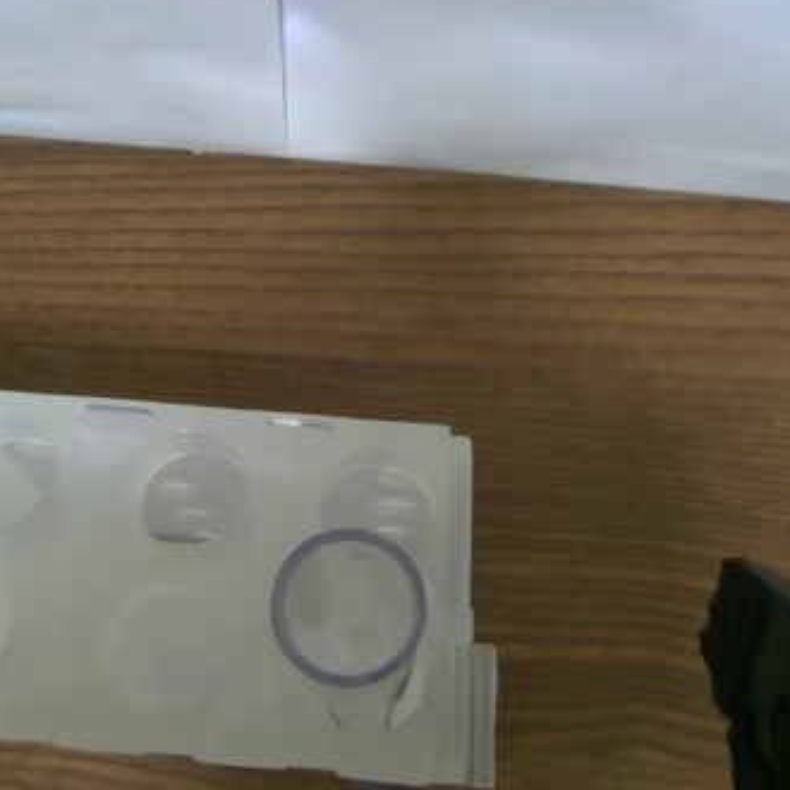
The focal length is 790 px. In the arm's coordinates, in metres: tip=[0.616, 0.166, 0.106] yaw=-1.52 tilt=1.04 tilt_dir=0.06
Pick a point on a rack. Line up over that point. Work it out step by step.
Rack: at (92, 623)
Spot straight below the gripper: (339, 650)
Offset right in the picture ≈ -0.039 m
Offset up in the picture ≈ 0.003 m
Picture right, in the arm's axes = (cos(yaw), sin(yaw)) = (cos(-1.52), sin(-1.52)) = (0.051, -0.999)
Picture up, in the arm's axes = (-sin(yaw), cos(yaw)) = (0.999, 0.051)
Move = offset right × picture right + offset up × picture up = -0.039 × (0.051, -0.999) + 0.003 × (0.999, 0.051) = (0.001, 0.039) m
Target = tip + move = (0.616, 0.166) + (0.001, 0.039) = (0.617, 0.205) m
Distance to move = √(0.001² + 0.039²) = 0.039 m
Lined up to begin with (within 0.02 m)? 0.039 ≥ 0.02, so no
